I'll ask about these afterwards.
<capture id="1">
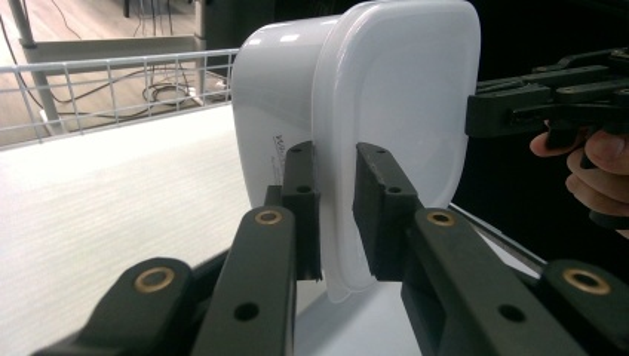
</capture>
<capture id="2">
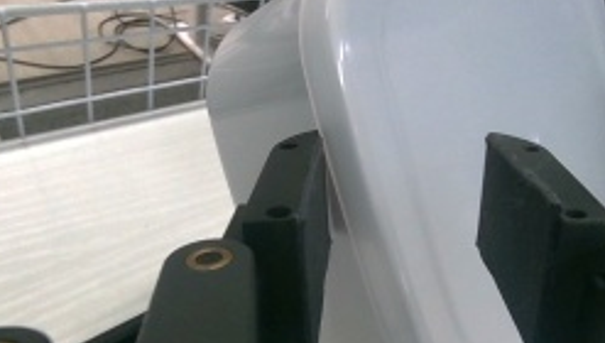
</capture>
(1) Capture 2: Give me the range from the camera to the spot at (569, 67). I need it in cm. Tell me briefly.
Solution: About 17.4 cm from the camera.
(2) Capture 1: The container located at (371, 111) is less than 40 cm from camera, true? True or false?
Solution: True.
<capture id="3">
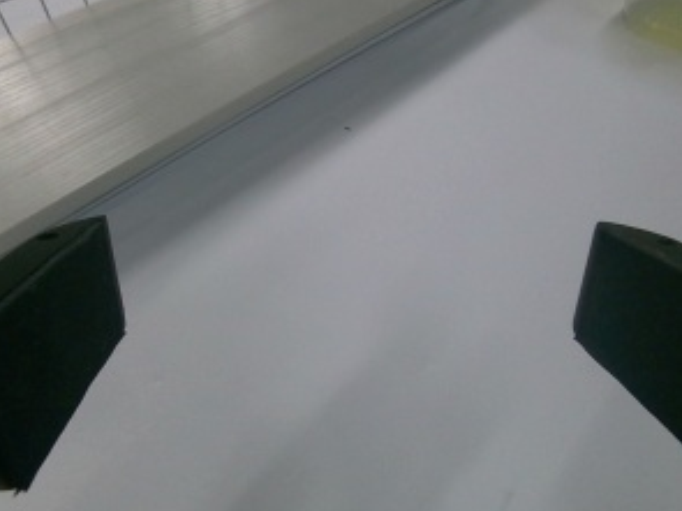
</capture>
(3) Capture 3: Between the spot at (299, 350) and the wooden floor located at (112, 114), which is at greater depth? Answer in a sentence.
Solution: The wooden floor located at (112, 114) is further away.
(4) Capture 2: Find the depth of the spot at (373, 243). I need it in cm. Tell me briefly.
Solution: About 11.1 cm.
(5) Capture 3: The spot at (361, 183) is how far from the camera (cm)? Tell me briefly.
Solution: 22.8 cm.
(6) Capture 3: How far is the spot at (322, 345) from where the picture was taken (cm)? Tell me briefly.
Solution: Looks like 17.7 cm.
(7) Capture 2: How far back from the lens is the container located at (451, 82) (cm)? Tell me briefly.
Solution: Close to 13.6 cm.
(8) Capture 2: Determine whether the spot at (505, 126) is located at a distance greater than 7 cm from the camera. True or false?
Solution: True.
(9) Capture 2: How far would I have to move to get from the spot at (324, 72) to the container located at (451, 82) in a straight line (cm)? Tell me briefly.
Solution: Approximately 4.5 cm.
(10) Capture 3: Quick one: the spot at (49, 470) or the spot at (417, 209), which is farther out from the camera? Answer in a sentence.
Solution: The more distant is the spot at (417, 209).
